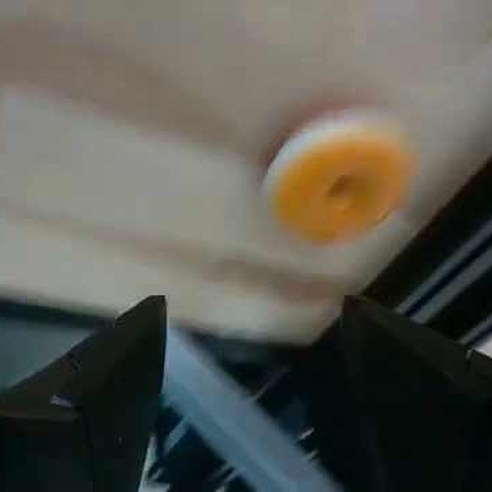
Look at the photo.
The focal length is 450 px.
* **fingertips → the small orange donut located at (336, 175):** 8 centimetres.
